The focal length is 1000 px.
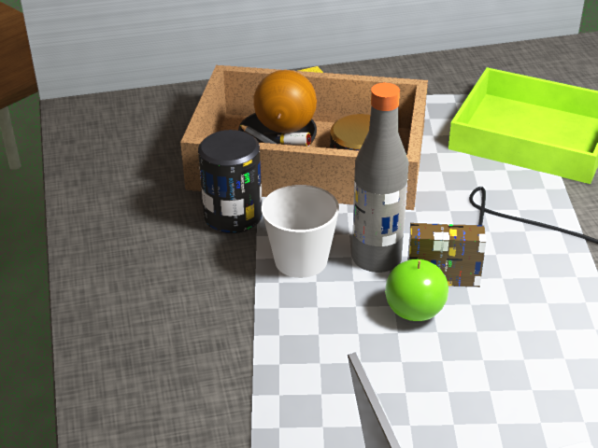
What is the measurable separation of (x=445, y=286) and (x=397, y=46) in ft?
2.61

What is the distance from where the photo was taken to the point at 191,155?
4.189 ft

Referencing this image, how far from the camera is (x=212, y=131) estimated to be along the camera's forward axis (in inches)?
54.18

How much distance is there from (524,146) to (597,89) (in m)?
0.26

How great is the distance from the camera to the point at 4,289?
215.7 centimetres

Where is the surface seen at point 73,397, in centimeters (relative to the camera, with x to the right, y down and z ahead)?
(-23.4, 17.9, 103.5)

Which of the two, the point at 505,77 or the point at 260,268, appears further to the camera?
the point at 505,77

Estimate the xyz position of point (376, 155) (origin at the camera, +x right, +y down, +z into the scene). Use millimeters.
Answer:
(84, -75, 1088)

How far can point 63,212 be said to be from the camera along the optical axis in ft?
4.20

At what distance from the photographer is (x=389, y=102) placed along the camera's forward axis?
1053 mm

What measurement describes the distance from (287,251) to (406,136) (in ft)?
1.13

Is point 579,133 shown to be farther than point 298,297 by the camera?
Yes

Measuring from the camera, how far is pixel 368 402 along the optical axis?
759 millimetres

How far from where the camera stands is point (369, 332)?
1102 millimetres

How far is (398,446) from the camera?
720 mm

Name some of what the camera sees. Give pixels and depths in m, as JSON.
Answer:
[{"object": "can", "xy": [231, 181], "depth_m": 1.186}, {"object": "bottle", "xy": [380, 187], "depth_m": 1.103}]

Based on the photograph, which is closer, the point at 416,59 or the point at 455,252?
the point at 455,252

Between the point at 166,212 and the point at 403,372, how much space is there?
39.8 cm
